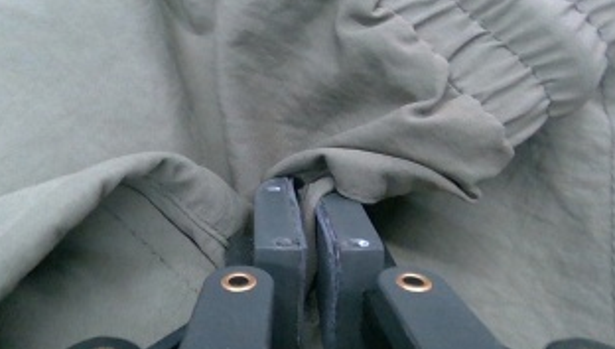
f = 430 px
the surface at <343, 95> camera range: 11.0 centimetres.
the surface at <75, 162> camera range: 12.4 centimetres.
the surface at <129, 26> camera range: 15.1 centimetres.
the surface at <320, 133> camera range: 11.7 centimetres.
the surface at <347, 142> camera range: 10.3 centimetres.
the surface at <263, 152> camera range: 12.3 centimetres.
